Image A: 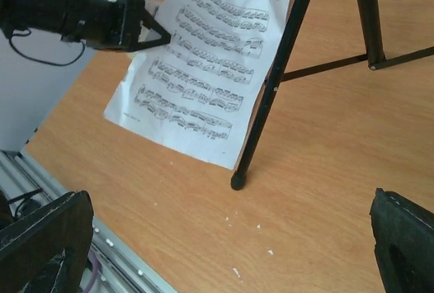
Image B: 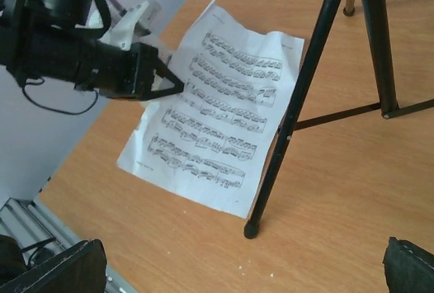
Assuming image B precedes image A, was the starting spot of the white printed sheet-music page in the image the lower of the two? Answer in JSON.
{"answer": "yes"}
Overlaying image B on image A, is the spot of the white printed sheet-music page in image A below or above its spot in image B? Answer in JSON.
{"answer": "above"}
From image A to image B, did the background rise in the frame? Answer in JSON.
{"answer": "no"}
